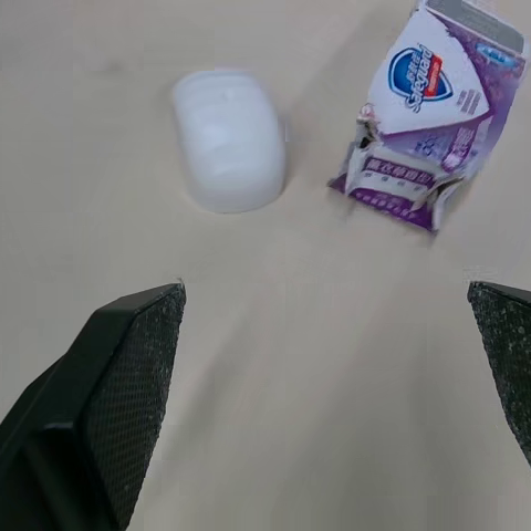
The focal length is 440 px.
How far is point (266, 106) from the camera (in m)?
0.17
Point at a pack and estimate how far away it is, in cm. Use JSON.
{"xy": [429, 123], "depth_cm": 14.3}
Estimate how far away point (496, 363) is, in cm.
9.0
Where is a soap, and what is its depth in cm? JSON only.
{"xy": [228, 138], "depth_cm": 15.3}
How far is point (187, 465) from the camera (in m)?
0.11
